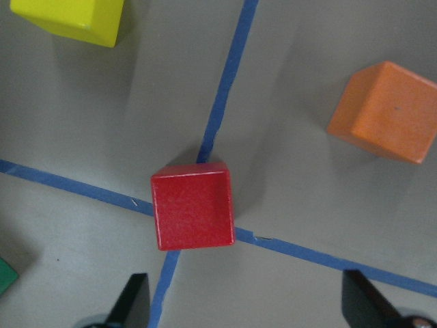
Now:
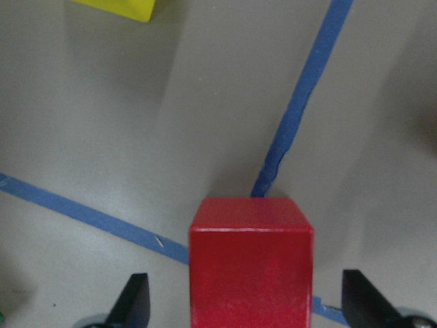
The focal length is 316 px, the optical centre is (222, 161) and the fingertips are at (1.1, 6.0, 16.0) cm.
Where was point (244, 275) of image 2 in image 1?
[189, 204]
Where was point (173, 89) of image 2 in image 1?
[134, 93]
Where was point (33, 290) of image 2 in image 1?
[40, 250]
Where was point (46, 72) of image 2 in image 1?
[41, 86]
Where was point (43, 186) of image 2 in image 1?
[44, 169]
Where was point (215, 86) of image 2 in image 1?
[164, 88]
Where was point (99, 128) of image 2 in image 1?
[83, 123]
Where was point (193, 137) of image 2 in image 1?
[152, 125]
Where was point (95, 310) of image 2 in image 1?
[89, 260]
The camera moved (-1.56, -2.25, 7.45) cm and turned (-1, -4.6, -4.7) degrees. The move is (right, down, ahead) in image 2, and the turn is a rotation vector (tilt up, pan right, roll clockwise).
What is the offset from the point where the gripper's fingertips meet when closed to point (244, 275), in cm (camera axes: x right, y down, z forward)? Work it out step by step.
Match in image 1: (189, 204)
Lens distortion: small
Corrected for the turn = (189, 204) rotated by (1, 4.6, 4.7) degrees = (211, 196)
Disparity in y = 196 - 275 = -79 px
Pixels from centre = 196 - 161 = 35 px
Depth = (focal length * move down - pixels from centre * move ahead) / disparity = (316 * (-2.25) - 35 * 7.45) / (-79) = (-711 - 260.75) / (-79) = -971.75 / (-79) = 12.3 cm
Right of the camera = (x - centre x) * depth / focal length = (244 - 222) * 12.3 / 316 = 0.9 cm
Down from the camera = (y - centre y) * depth / focal length = (275 - 161) * 12.3 / 316 = 4.4 cm
Offset = (right, down, depth) - fingertips = (0.9, 4.4, 12.3) - (1.1, 6.0, 16.0) = (-0.2, -1.6, -3.7) cm
Would closing now pinch that exact spot? no
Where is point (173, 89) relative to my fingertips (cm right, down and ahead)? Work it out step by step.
Match in image 1: (134, 93)
Lens distortion: small
Corrected for the turn = (134, 93) rotated by (1, 4.6, 4.7) degrees = (166, 83)
Disparity in x = 166 - 173 = -7 px, too small to triangulate
Depth: about 16.6 cm
Right of the camera = (x - centre x) * depth / focal length = (173 - 222) * 16.6 / 316 = -2.6 cm
Down from the camera = (y - centre y) * depth / focal length = (89 - 161) * 16.6 / 316 = -3.8 cm
Offset = (right, down, depth) - fingertips = (-2.6, -3.8, 16.6) - (1.1, 6.0, 16.0) = (-3.7, -9.8, 0.6) cm
Would closing now pinch that exact spot? no
